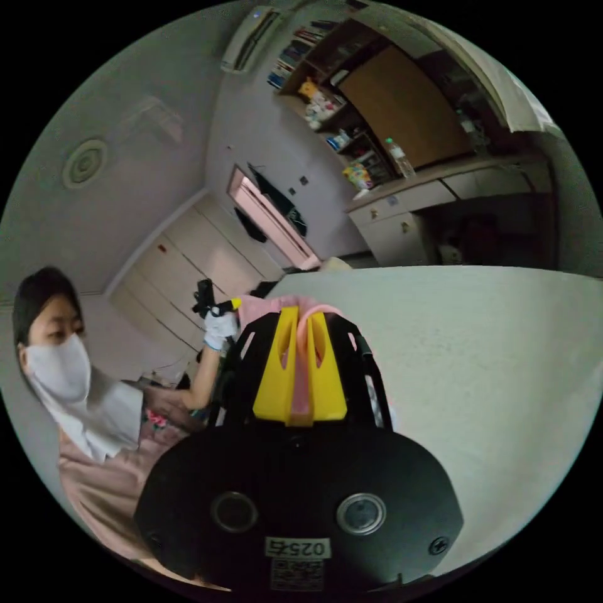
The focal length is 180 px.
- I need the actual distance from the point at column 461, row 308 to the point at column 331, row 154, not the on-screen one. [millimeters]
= 1475
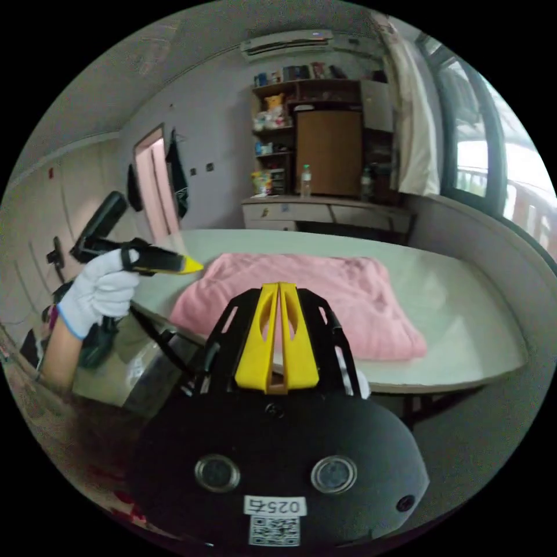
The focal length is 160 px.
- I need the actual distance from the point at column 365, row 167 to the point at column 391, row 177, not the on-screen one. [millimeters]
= 184
